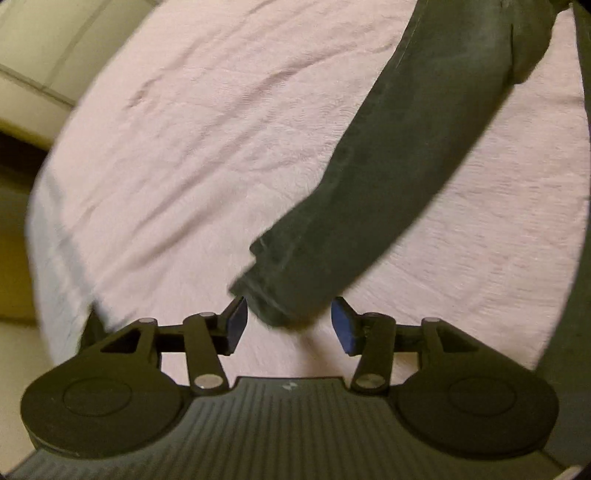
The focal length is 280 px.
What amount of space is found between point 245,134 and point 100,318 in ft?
1.044

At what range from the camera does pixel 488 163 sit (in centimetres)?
14.0

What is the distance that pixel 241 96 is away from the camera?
0.850 feet

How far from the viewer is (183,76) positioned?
0.336 meters

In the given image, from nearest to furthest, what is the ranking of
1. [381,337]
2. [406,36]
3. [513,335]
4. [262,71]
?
[381,337], [513,335], [406,36], [262,71]

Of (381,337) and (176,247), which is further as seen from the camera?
(176,247)

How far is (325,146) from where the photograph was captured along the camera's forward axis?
19.8cm

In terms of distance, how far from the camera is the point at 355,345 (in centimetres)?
9.2

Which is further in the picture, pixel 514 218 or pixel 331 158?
pixel 331 158

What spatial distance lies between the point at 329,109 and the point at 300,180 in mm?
66

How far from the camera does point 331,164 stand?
0.190 metres

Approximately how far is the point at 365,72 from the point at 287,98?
75 mm

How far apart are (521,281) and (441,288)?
5.3cm

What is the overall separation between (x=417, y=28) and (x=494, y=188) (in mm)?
175

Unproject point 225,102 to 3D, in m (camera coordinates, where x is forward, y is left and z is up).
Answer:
(0.270, 0.078, 0.160)

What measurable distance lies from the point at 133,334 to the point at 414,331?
100 millimetres

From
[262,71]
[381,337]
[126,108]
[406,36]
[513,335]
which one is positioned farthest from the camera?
[126,108]

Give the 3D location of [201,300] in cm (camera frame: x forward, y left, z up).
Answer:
(22.6, 8.1, -4.7)

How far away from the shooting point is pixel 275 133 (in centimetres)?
22.3

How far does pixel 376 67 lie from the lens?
0.624 feet

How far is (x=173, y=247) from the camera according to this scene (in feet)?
0.847

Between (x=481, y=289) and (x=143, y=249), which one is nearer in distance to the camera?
(x=481, y=289)

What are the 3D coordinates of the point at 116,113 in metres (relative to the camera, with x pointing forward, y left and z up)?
(0.423, 0.363, 0.270)
